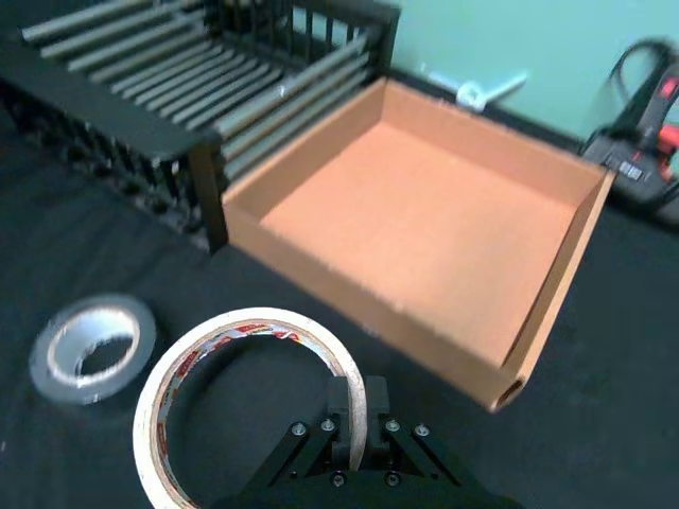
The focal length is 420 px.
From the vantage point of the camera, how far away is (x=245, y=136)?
10.18 inches

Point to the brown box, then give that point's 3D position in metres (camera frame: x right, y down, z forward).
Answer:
[350,292], at (0.005, 0.018, 0.236)

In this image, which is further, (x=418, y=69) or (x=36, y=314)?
(x=418, y=69)

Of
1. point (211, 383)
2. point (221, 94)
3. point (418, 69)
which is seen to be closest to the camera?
point (211, 383)

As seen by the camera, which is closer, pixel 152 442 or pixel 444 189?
pixel 152 442

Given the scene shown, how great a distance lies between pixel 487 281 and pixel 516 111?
0.757 ft

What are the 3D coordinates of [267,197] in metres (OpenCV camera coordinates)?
(-0.052, -0.045, 0.295)

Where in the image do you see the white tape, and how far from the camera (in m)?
(249,403), 0.219 m

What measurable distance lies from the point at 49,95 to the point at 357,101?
0.21m

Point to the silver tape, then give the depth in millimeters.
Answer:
(93, 348), 231 millimeters

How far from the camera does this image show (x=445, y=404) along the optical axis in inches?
8.86

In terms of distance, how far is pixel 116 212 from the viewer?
0.982ft

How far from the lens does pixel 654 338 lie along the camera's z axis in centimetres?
26.0

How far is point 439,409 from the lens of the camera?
0.22m

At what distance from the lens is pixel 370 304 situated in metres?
0.23

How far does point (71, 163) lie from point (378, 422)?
311mm

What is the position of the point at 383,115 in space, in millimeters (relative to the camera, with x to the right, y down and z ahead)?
(38, -135, 387)

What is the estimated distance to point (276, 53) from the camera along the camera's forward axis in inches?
16.78

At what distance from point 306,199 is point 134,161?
12.4 cm

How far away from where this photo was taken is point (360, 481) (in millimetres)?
118
